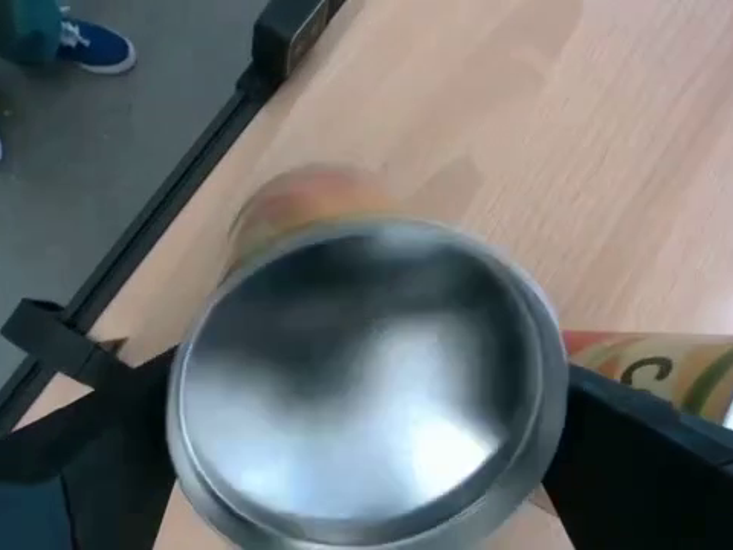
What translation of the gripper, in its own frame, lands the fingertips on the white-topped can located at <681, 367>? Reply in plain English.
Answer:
Shift 8.0 centimetres to the right, 0.7 centimetres down and 1.0 centimetres forward.
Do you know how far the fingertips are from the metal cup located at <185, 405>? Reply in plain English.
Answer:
About 4.3 centimetres straight-line.
